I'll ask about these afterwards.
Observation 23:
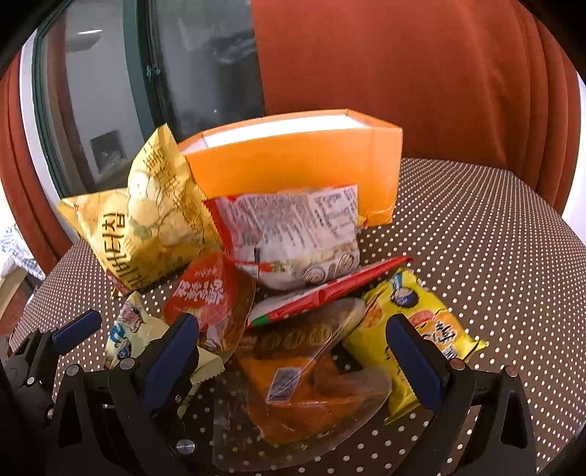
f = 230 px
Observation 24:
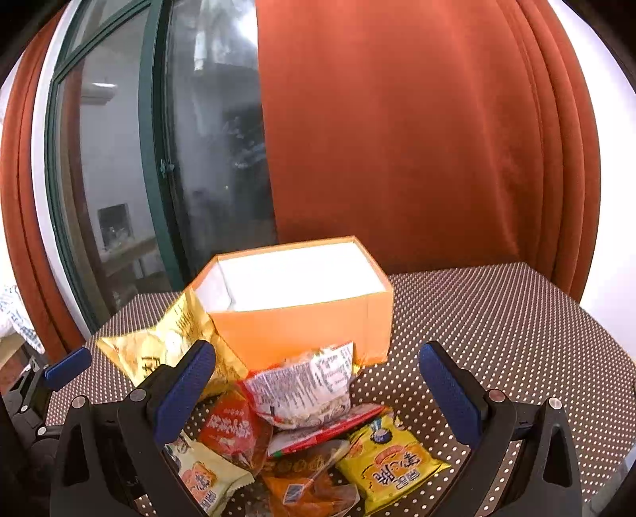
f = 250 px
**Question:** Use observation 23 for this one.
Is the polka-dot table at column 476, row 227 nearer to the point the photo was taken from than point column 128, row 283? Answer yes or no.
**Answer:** no

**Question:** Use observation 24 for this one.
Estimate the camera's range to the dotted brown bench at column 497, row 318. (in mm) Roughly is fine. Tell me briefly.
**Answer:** 364mm.

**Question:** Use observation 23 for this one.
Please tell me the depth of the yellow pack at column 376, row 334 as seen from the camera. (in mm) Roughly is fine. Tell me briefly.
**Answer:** About 129mm from the camera.

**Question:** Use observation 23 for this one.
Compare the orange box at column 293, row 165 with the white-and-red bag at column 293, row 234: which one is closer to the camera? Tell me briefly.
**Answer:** The white-and-red bag sits closer.

